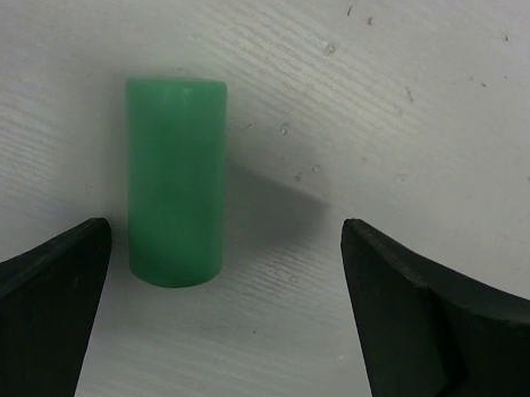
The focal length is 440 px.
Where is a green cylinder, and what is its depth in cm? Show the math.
Location: (176, 182)
Edge pixels: (176, 78), (176, 287)
Span in the image = 287 - 78 = 209 px
Actual span ≈ 6.4 cm
Depth = focal length · actual span / span in the image = 440 · 6.4 / 209 = 13.5 cm
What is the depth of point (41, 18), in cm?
13.2
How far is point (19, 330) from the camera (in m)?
0.091
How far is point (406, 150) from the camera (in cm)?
16.2
